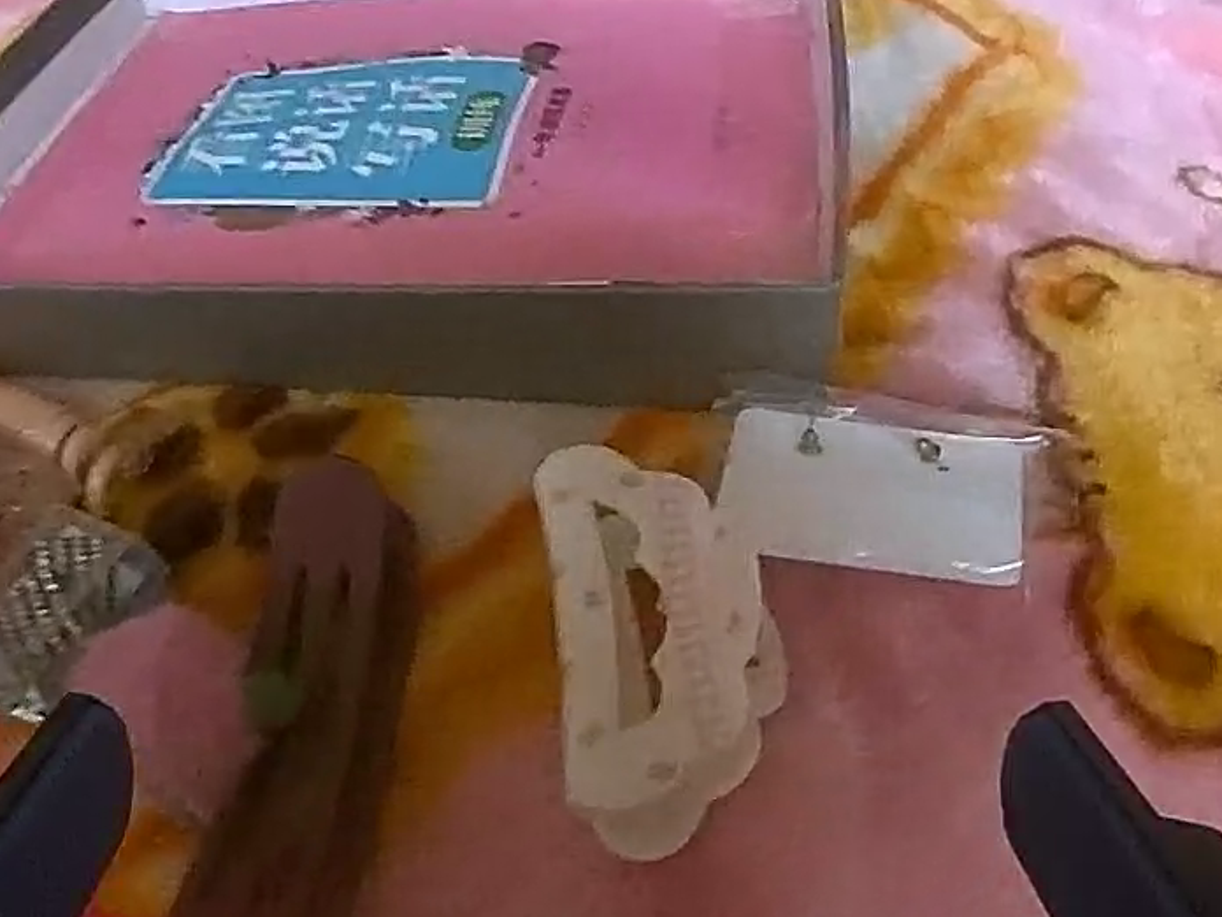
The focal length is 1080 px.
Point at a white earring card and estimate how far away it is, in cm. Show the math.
Location: (885, 499)
Edge pixels: (725, 467), (1033, 506)
Span in the image = sqrt((1033 - 725)^2 + (506 - 467)^2) = 310 px
Actual span ≈ 6.7 cm
Depth = focal length * actual span / span in the image = 1080 * 6.7 / 310 = 23.3 cm
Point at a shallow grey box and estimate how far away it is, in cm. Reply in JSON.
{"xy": [385, 324], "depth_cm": 24.8}
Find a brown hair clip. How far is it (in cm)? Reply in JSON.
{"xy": [306, 736], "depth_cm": 19.6}
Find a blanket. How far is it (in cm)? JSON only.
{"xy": [1193, 245], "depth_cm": 27.3}
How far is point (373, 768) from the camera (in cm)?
19.6
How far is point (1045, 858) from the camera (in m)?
0.092
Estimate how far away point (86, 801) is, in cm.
9.3
